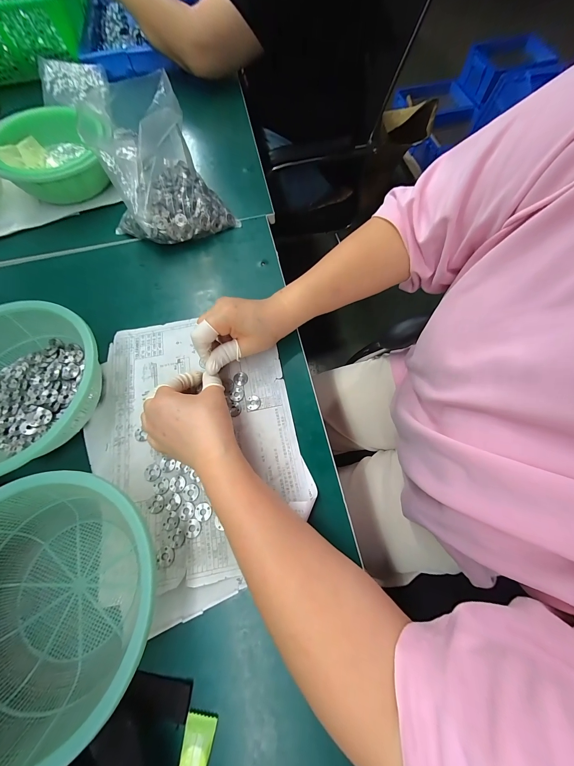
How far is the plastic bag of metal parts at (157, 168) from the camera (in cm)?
38.0
